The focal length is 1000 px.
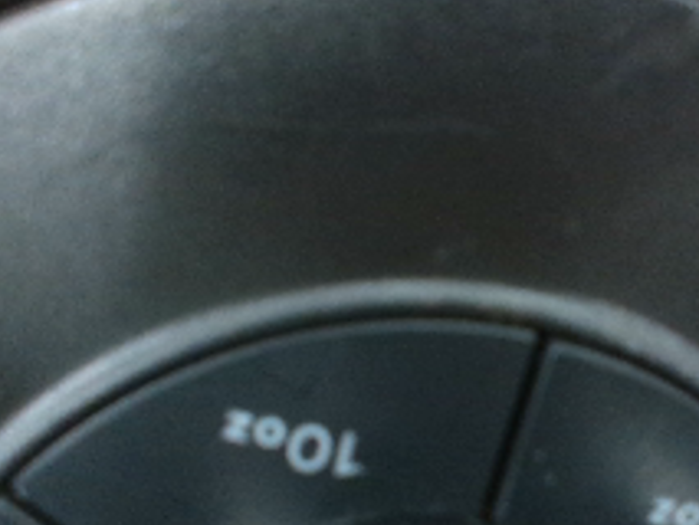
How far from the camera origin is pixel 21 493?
6.0 cm

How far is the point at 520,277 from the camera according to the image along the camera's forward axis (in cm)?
5.9

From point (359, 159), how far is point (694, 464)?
0.094ft

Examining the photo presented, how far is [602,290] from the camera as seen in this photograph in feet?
0.195

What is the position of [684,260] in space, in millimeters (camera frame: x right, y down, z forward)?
(20, 0, 59)

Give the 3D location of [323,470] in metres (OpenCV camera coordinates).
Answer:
(-0.002, 0.013, 0.061)

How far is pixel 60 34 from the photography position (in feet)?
0.176

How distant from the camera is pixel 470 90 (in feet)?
0.182

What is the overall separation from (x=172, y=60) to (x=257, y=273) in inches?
0.49

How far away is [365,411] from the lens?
6.0 cm

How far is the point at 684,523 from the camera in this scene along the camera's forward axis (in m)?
0.063

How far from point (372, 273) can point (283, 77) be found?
1.2cm

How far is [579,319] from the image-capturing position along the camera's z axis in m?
0.059

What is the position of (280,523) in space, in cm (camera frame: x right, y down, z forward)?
(-0.4, 1.6, 6.2)

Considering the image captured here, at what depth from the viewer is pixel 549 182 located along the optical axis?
2.25 inches
